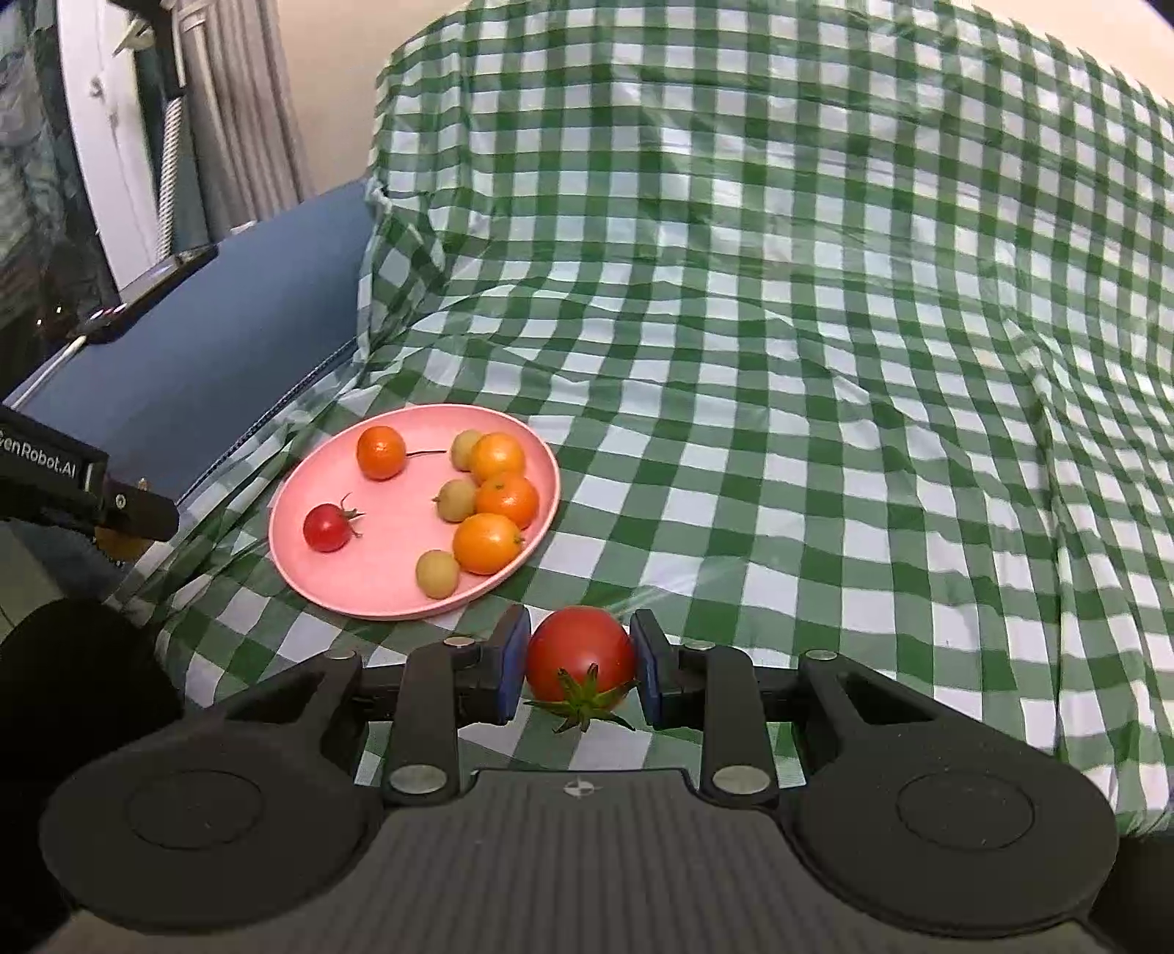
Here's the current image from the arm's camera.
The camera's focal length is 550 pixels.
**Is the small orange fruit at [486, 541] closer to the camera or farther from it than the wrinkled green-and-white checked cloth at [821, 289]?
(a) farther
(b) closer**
b

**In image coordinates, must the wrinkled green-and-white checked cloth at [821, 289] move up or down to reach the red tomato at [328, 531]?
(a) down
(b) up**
a

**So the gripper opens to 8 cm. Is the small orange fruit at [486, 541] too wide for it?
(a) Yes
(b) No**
b

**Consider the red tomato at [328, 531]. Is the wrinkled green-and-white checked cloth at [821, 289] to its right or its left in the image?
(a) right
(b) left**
a

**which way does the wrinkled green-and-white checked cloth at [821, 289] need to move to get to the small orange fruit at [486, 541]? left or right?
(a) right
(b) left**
b

